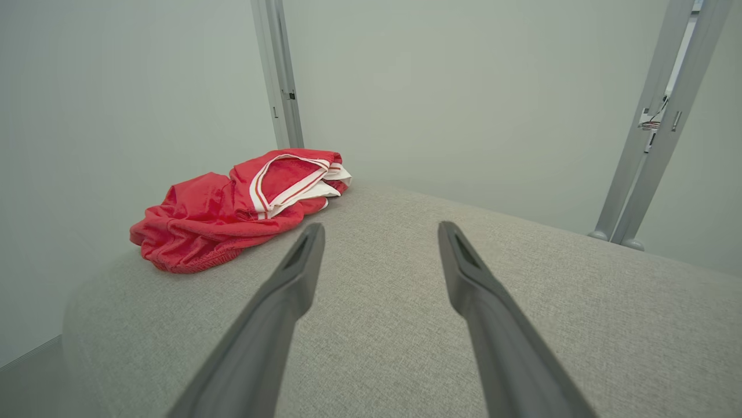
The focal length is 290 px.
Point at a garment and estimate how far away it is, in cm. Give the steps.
Location: (220, 213)
Endpoints: (138, 244), (347, 172)
Apparent span = sqrt((347 - 138)**2 + (244 - 172)**2) = 221 px
Actual span ~ 31.8 cm
Depth = focal length * actual span / apparent span = 290 * 31.8 / 221 = 41.7 cm
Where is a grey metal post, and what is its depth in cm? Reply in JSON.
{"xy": [655, 163], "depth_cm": 51.7}
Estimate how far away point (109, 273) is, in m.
0.38
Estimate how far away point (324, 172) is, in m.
0.48
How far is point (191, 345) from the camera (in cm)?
26.3
